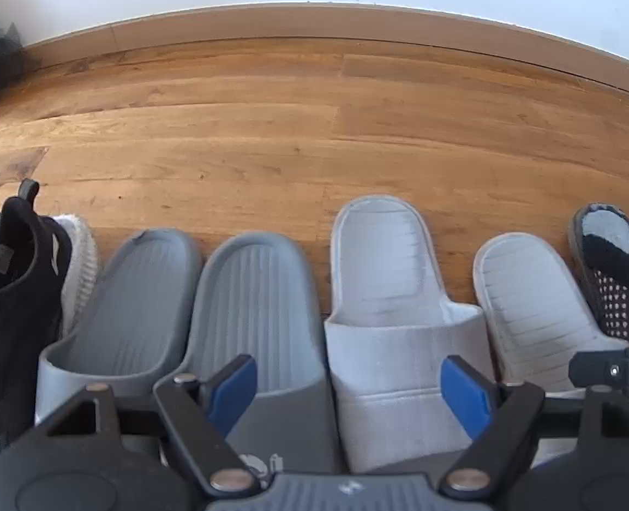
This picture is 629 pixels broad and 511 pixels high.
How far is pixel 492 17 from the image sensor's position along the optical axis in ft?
1.44

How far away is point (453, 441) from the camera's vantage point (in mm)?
188

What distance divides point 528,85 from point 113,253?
1.711 feet

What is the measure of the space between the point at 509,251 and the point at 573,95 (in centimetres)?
33.2

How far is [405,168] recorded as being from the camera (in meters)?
0.37

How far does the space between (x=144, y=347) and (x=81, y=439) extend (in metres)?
0.21

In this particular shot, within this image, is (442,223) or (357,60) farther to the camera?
(357,60)

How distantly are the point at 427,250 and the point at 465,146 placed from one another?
15.9cm

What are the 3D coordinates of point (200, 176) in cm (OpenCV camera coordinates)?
(-11.2, -7.6, 37.9)

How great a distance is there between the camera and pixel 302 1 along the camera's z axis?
469 mm

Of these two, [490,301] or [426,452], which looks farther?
[490,301]

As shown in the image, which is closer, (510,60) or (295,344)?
(295,344)

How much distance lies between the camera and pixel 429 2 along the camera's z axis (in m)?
0.45

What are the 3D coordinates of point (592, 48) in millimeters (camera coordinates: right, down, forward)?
(393, -310, 426)

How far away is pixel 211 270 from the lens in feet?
0.96

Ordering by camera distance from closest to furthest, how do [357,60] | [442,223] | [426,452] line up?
1. [426,452]
2. [442,223]
3. [357,60]

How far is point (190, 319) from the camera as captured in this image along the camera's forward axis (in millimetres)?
278

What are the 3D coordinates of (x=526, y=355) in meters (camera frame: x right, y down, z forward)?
(0.139, 0.066, 0.235)

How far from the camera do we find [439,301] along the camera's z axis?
26.7 cm

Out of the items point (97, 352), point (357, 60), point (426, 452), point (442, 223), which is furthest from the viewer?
point (357, 60)

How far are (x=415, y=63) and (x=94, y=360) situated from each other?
48.3cm

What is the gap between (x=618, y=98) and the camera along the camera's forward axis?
1.446 ft

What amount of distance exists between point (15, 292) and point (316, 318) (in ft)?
0.72
